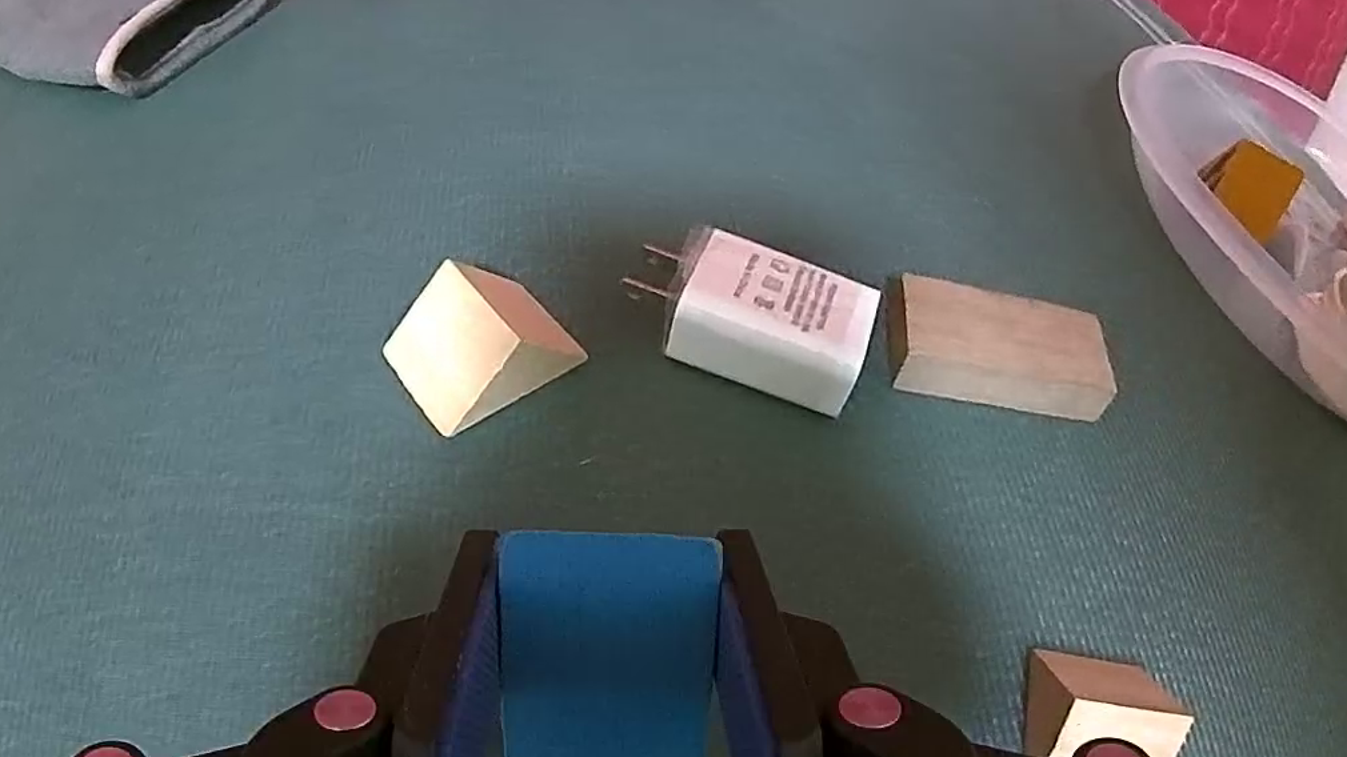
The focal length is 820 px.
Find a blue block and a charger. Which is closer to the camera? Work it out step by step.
Blue block: pixel (606, 620), depth ≈ 10.7 cm
Charger: pixel (760, 319), depth ≈ 17.5 cm
Compare the depths: 10.7 < 17.5
Closer: blue block
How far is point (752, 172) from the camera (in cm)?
24.5
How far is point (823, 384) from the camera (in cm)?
17.6
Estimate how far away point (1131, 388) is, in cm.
19.8
